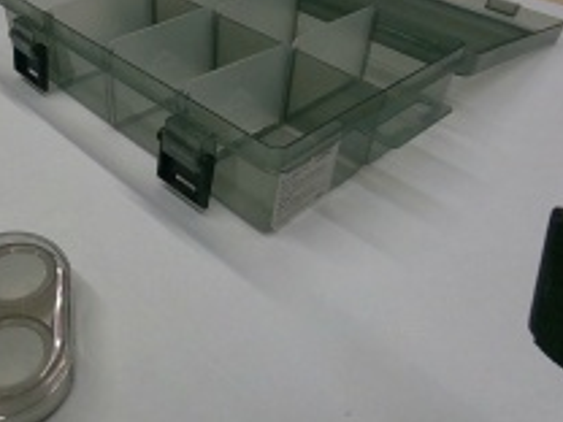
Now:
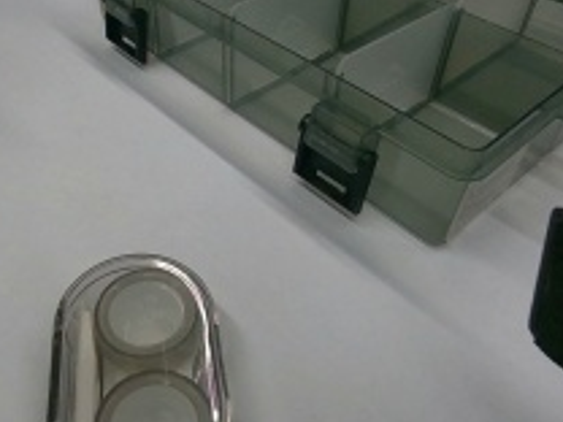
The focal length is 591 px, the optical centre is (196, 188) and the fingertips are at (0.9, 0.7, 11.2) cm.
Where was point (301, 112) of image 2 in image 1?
[159, 125]
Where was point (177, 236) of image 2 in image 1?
[54, 224]
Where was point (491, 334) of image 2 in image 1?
[298, 298]
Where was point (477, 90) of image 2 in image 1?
[317, 115]
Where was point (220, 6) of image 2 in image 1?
[102, 41]
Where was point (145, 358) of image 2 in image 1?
[8, 307]
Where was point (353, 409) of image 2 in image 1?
[179, 351]
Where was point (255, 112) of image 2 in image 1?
[135, 131]
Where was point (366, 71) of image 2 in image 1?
[211, 93]
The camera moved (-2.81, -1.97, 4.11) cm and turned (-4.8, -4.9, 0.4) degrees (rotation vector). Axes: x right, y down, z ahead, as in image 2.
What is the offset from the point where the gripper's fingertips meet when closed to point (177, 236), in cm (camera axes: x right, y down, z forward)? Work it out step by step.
In image 1: (54, 224)
Lens distortion: small
Without the rotation = (54, 224) rotated by (4.8, 4.9, -0.4) degrees = (107, 175)
Shift in x = 107 - 177 = -70 px
Pixels from centre = 107 - 196 = -89 px
Depth = (focal length * move right - pixels from centre * move ahead) / shift = (591 * (-2.81) - (-89) * 4.11) / (-70) = (-1660.71 - (-365.79)) / (-70) = -1294.92 / (-70) = 18.5 cm
Right of the camera = (x - centre x) * depth / focal length = (177 - 196) * 18.5 / 591 = -0.6 cm
Down from the camera = (y - centre y) * depth / focal length = (236 - 188) * 18.5 / 591 = 1.5 cm
Offset = (right, down, depth) - fingertips = (-0.6, 1.5, 18.5) - (0.9, 0.7, 11.2) = (-1.5, 0.8, 7.3) cm
If I closed now, would that point be between the fingertips? no
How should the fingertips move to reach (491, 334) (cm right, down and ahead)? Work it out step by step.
In image 1: (298, 298)
Lens distortion: small
Without the rotation = (298, 298) rotated by (4.8, 4.9, -0.4) degrees = (350, 248)
Shift in x = 350 - 491 = -141 px
Pixels from centre = 350 - 196 = 154 px
Depth = (focal length * move right - pixels from centre * move ahead) / shift = (591 * (-2.81) - 154 * 4.11) / (-141) = (-1660.71 - 632.94) / (-141) = -2293.65 / (-141) = 16.3 cm
Right of the camera = (x - centre x) * depth / focal length = (491 - 196) * 16.3 / 591 = 8.1 cm
Down from the camera = (y - centre y) * depth / focal length = (334 - 188) * 16.3 / 591 = 4.0 cm
Offset = (right, down, depth) - fingertips = (8.1, 4.0, 16.3) - (0.9, 0.7, 11.2) = (7.2, 3.3, 5.1) cm
If I closed now, would that point be between the fingertips? no
